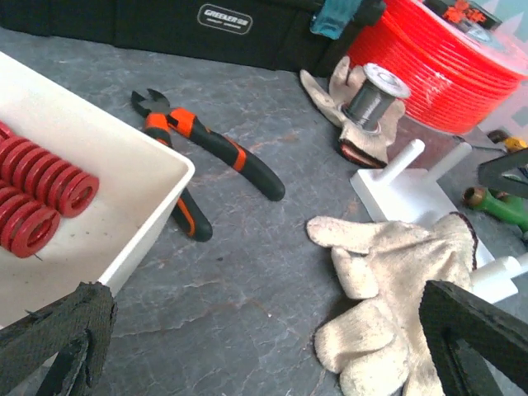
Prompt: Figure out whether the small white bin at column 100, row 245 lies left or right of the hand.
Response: left

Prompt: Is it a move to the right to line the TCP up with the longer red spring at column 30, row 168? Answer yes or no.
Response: no

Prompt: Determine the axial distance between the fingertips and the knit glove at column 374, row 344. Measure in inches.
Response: 3.2 inches

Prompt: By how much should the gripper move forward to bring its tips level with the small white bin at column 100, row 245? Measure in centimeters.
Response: 9.5 centimeters

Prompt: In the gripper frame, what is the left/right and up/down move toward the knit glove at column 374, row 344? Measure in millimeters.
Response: right by 69 millimeters, then down by 107 millimeters

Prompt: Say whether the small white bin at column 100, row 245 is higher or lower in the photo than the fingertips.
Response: higher

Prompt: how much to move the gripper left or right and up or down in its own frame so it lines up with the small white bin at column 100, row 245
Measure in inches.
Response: left by 4.2 inches, then down by 1.5 inches

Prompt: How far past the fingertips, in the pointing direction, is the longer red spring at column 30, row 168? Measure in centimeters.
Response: 10.1 centimeters

